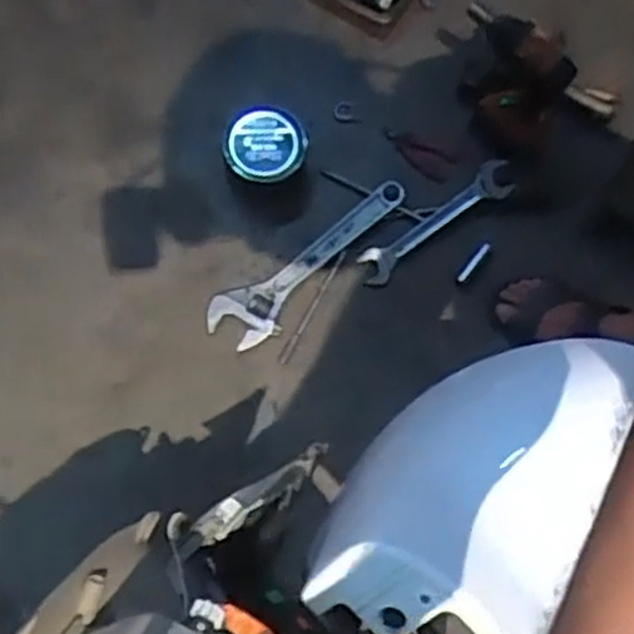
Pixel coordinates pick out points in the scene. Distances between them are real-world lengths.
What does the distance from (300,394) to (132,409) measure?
0.258m

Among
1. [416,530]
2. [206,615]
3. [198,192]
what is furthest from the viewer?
[198,192]

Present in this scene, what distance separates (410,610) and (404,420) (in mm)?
247

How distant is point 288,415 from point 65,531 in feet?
1.179

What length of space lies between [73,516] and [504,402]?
717mm

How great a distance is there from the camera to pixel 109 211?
1408 mm

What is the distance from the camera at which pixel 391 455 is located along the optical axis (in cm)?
75.6

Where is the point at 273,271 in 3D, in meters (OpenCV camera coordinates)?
(-0.071, -0.075, 1.376)

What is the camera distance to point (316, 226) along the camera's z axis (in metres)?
1.417

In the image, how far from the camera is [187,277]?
1.342 m

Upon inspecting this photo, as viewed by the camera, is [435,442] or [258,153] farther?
[258,153]

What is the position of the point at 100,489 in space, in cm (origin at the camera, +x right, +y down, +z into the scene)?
(-30.8, 24.5, 121.2)

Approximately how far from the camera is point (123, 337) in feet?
4.301

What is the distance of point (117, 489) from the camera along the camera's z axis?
120.3 centimetres

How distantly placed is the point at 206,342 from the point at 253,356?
0.078 meters

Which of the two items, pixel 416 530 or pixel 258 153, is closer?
pixel 416 530

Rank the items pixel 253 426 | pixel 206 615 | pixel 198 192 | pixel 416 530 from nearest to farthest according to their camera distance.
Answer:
pixel 206 615 → pixel 416 530 → pixel 253 426 → pixel 198 192

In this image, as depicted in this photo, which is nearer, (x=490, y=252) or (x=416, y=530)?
(x=416, y=530)

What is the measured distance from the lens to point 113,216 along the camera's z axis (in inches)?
55.45

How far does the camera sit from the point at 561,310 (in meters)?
1.321

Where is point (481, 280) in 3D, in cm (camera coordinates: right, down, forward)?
(26.7, -6.0, 137.3)

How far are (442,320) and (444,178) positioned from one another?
246 millimetres

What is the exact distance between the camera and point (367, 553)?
0.570 meters
